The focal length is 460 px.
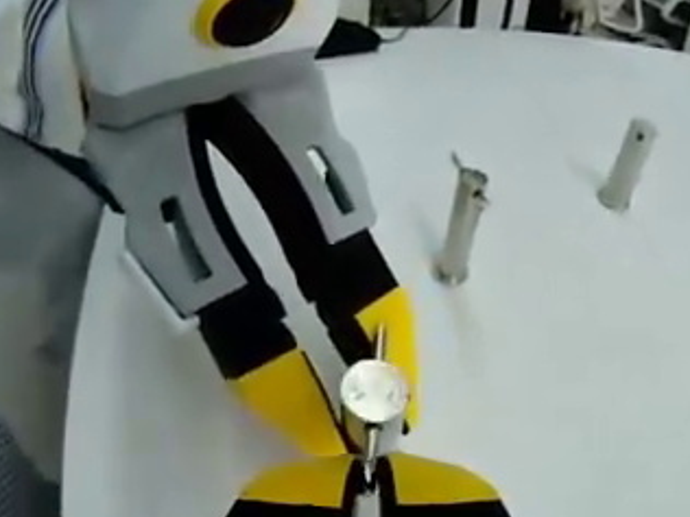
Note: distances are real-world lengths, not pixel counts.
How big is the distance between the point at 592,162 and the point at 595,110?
0.107m

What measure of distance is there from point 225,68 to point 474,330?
16.1cm

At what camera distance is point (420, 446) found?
0.569ft

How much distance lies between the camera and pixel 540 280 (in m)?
0.235

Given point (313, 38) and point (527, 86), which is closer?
point (313, 38)

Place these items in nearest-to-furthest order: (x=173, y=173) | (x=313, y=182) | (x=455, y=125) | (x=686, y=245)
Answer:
(x=173, y=173)
(x=313, y=182)
(x=686, y=245)
(x=455, y=125)

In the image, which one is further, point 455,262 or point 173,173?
point 455,262

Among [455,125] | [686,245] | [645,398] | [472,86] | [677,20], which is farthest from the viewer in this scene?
[677,20]

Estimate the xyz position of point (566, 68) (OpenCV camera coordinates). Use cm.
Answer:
(25.7, -22.1, 46.3)

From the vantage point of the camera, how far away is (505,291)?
230mm

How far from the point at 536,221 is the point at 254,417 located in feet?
0.655

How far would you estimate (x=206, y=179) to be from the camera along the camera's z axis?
13.5 cm

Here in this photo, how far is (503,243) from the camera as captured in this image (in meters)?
0.255

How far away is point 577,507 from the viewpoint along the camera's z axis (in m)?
0.149

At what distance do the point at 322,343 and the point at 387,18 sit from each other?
231.3 centimetres

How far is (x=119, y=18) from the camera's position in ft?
0.288

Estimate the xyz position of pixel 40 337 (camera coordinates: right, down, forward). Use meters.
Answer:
(-0.162, 0.042, 0.204)

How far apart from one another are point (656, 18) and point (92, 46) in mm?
3796

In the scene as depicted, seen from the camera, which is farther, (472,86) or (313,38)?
(472,86)

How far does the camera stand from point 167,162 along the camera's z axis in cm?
12.5

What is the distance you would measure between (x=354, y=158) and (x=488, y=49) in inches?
16.73

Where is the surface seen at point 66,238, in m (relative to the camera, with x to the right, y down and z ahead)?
(-0.169, -0.011, 0.245)

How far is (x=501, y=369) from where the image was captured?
0.197 m
